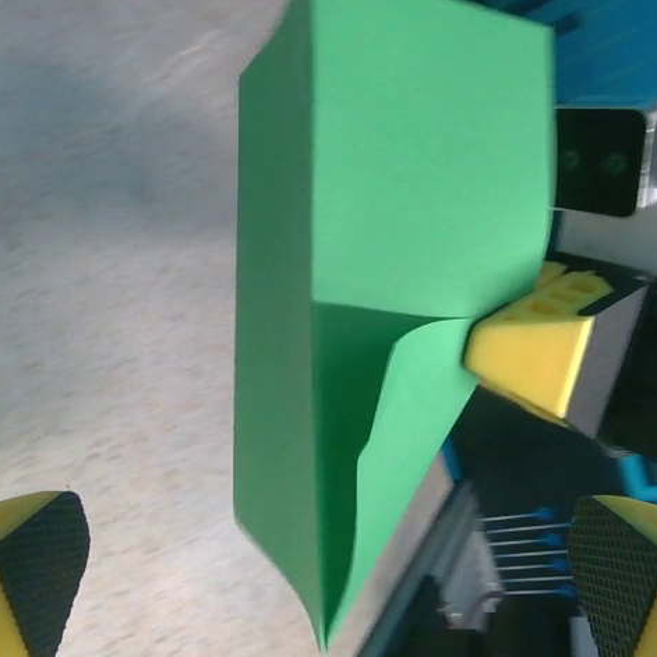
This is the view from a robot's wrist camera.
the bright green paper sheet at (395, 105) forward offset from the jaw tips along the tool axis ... 9.4 centimeters.
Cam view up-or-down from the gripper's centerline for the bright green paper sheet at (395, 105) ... Up.
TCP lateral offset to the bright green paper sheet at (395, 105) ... 1.8 centimeters to the right.
